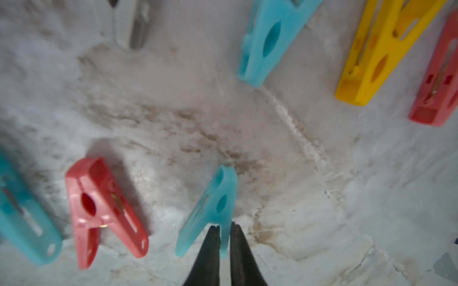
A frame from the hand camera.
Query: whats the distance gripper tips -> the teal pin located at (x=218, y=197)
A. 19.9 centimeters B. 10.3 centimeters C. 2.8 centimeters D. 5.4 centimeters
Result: C
